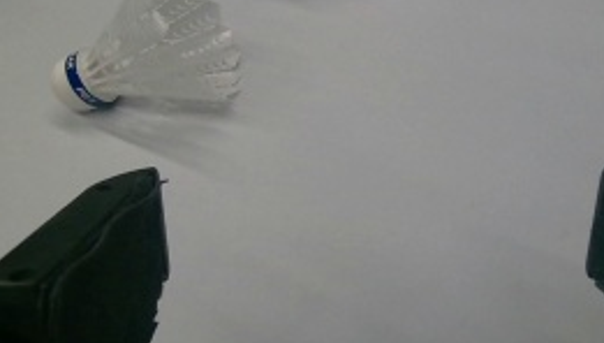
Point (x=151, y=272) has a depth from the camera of 85 millimeters.
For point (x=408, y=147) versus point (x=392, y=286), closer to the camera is point (x=392, y=286).
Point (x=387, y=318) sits 147 millimeters from the camera.
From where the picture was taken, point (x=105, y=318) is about 71 millimeters away.
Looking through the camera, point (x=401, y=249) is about 162 millimeters away.
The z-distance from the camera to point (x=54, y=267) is 63 millimeters.
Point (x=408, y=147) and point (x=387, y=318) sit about 71 millimeters from each other.
